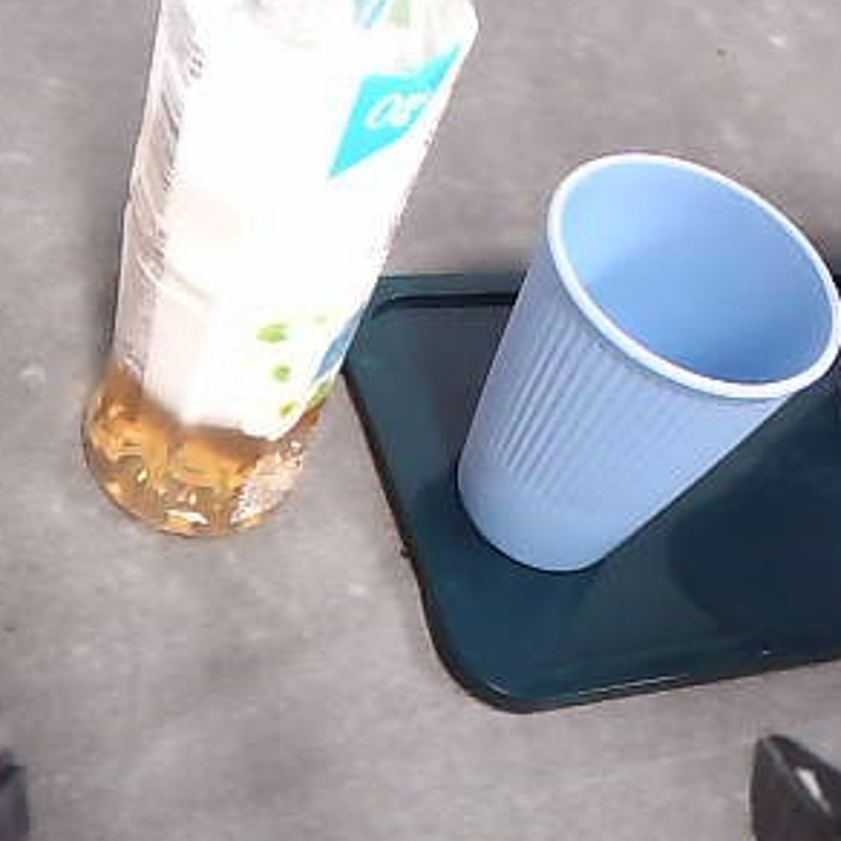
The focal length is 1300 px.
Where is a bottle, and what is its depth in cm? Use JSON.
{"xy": [318, 18], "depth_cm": 24.8}
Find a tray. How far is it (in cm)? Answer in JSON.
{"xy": [804, 554], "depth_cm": 43.7}
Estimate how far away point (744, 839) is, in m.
0.374
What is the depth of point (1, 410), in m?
0.385
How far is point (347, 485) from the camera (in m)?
0.406
